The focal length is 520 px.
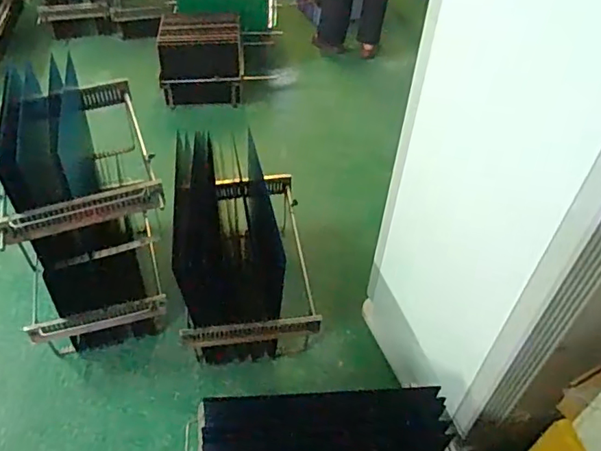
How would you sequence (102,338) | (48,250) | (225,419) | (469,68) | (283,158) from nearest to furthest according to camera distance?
(469,68) < (225,419) < (48,250) < (102,338) < (283,158)

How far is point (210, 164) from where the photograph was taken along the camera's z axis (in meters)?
1.694

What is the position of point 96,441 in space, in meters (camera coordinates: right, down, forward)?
(-0.636, 0.673, 1.589)

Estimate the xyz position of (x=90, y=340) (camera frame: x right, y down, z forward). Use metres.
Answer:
(-0.755, 0.414, 1.834)

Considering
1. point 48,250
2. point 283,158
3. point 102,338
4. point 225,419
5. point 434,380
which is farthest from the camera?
point 283,158

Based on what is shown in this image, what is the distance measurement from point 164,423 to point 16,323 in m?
0.689

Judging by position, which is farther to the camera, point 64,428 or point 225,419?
point 64,428

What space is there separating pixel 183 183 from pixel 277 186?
538 millimetres

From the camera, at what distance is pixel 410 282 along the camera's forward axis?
5.316 ft

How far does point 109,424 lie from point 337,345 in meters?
0.812

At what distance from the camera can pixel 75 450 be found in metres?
1.562

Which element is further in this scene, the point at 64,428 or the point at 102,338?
the point at 102,338

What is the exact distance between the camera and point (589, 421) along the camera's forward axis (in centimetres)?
78.7

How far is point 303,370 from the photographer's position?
1833 millimetres

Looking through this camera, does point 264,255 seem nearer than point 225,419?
No

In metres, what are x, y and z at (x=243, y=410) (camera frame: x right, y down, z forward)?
(-0.143, 0.462, 1.300)

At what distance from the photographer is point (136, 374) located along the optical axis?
5.877ft

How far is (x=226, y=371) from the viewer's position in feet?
5.756

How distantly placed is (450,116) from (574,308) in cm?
48.4

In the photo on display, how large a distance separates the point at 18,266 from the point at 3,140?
0.961 metres

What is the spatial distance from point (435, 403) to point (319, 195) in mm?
1562

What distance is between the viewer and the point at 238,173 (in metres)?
1.834

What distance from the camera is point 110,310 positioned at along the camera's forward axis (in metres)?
1.669
